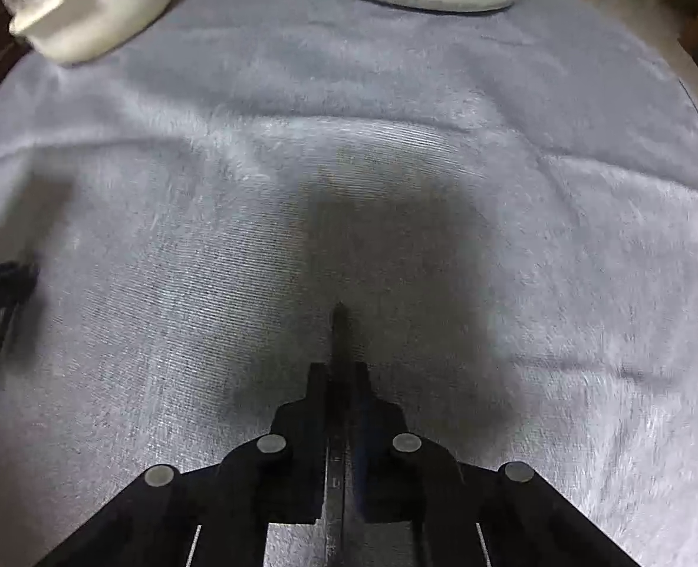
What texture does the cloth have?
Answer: fine ribbed lines, with some creases
Where along the depth axis is the spot at pixel 471,33, counting from the camera?
Answer: 19.6 centimetres.
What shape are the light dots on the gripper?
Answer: round
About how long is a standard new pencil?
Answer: about 19 cm
Say the depth of the flat dark blade-like utensil seen at 340,326.
Answer: 13.3 centimetres.
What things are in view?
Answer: grey cloth, black gripper, thin dark blade-like object, pale objects at the top edge, dark object at left
